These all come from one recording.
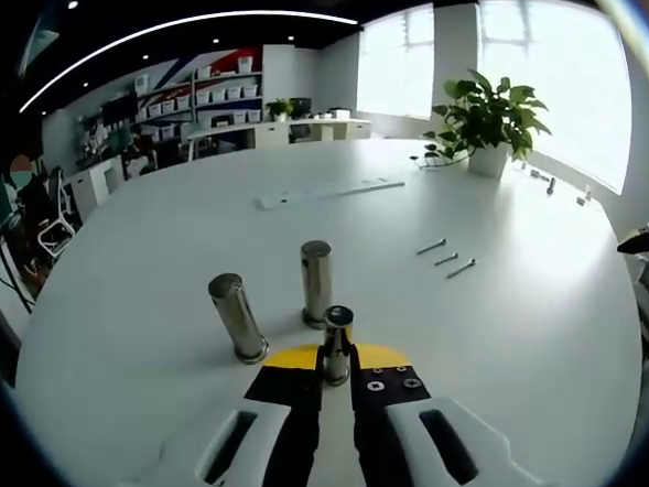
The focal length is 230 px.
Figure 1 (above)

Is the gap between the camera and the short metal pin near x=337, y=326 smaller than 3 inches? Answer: no
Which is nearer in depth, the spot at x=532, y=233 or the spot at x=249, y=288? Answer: the spot at x=249, y=288
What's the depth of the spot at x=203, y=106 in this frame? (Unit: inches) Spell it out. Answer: one hundred fifty-four inches
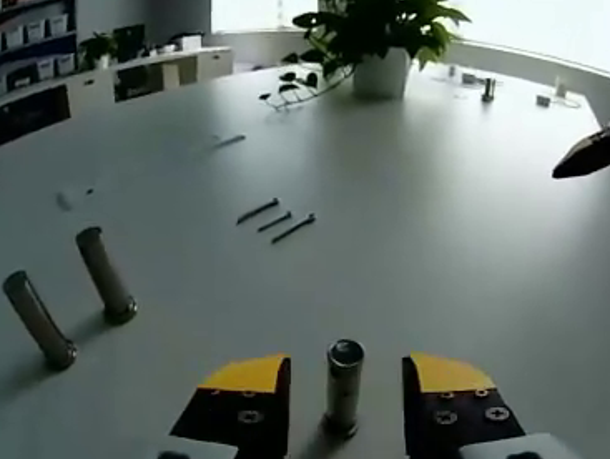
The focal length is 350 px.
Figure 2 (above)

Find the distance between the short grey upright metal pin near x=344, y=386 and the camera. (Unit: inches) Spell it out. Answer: five inches
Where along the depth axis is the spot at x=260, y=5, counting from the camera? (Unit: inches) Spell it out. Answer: one hundred twenty-six inches
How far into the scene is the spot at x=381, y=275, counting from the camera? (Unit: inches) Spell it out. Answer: ten inches
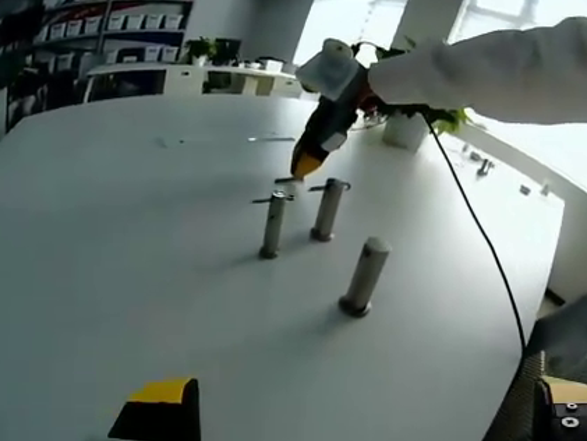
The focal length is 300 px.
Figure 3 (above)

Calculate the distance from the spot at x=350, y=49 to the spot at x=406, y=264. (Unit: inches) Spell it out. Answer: eleven inches
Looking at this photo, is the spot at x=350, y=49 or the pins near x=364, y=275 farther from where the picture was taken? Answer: the spot at x=350, y=49
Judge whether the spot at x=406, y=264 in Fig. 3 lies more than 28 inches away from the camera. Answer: no
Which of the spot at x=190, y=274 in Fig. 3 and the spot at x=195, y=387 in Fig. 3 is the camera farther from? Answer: the spot at x=190, y=274 in Fig. 3
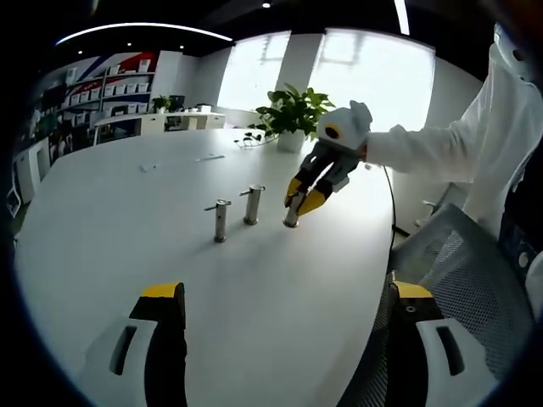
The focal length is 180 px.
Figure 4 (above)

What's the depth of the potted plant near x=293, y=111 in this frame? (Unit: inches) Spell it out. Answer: thirty-one inches
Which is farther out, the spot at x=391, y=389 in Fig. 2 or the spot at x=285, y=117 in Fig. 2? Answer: the spot at x=285, y=117 in Fig. 2
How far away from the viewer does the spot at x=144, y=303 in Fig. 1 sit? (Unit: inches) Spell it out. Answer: seven inches
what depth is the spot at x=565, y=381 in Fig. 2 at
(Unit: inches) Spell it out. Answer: six inches
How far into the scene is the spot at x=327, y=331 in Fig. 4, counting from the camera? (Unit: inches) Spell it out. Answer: six inches
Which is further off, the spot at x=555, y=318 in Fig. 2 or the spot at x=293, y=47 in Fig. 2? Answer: the spot at x=293, y=47 in Fig. 2
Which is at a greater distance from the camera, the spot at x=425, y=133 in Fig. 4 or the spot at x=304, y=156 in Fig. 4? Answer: the spot at x=304, y=156 in Fig. 4
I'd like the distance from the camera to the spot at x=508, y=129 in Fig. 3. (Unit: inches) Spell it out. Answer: seventy-six inches
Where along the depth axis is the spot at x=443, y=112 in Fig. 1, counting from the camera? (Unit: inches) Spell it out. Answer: twenty-three inches
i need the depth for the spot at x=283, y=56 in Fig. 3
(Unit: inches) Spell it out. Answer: one hundred seventy-one inches
